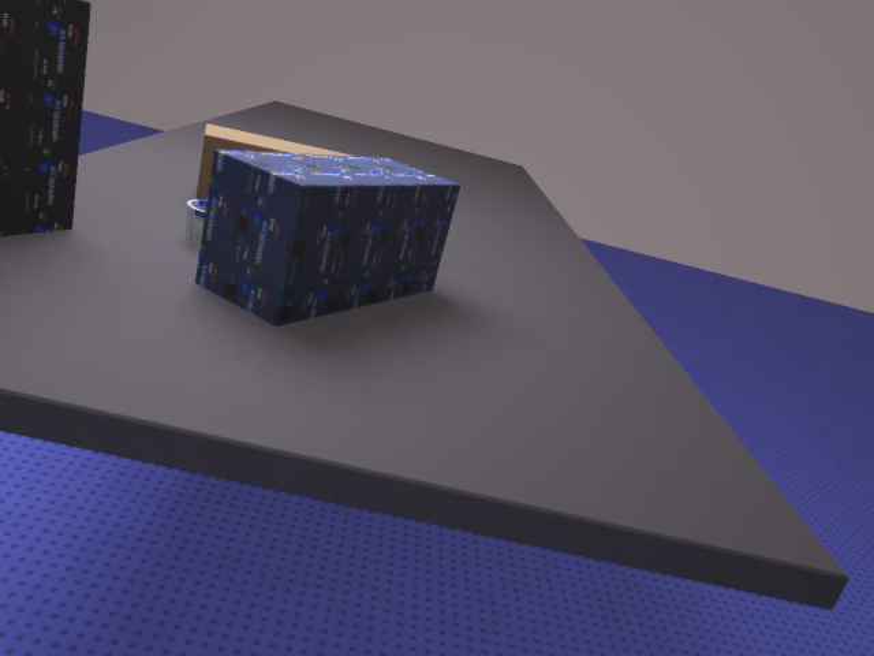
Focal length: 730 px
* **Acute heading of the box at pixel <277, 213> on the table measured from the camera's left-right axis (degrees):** 57°
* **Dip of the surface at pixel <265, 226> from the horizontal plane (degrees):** 90°
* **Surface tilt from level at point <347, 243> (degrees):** 90°
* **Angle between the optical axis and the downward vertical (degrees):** 70°
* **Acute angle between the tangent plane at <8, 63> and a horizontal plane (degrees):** 90°
